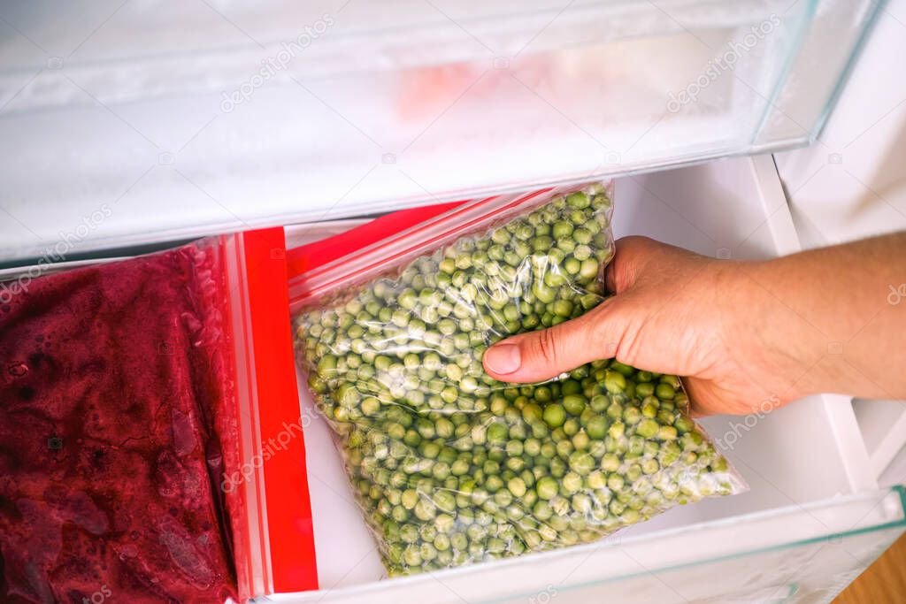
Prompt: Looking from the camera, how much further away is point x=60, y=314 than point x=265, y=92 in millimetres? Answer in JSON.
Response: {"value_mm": 73}

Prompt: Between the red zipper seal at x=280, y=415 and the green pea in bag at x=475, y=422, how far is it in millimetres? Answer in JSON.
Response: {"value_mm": 88}

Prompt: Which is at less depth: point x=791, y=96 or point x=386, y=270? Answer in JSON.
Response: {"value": "point x=791, y=96"}

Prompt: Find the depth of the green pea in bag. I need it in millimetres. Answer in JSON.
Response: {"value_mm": 392}

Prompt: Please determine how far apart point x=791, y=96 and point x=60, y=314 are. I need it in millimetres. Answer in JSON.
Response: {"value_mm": 309}

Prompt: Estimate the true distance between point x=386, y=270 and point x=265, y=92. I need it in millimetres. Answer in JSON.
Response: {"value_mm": 144}

